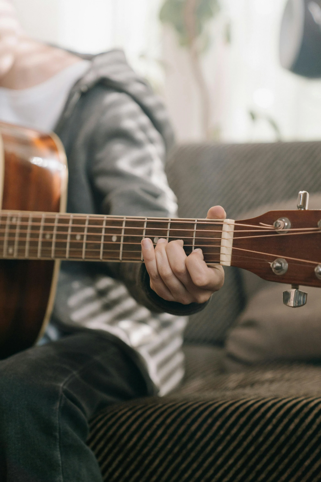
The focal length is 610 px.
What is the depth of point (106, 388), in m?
0.715
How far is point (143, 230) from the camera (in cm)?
61.4
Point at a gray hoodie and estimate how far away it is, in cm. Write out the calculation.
Pixel: (120, 185)
Edges: (104, 55), (161, 392)
Size in the image = sqrt((161 - 104)^2 + (392 - 55)^2) = 342 px
Actual size ≈ 46.0 cm
Depth = focal length * actual size / size in the image = 610 * 46.0 / 342 = 82.0 cm
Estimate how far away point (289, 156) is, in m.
0.955
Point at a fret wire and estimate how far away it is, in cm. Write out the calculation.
Pixel: (69, 236)
Edges: (66, 259), (71, 214)
Size in the image = sqrt((71 - 66)^2 + (259 - 214)^2) = 45 px
Actual size ≈ 5.0 cm
Depth = focal length * actual size / size in the image = 610 * 5.0 / 45 = 67.8 cm
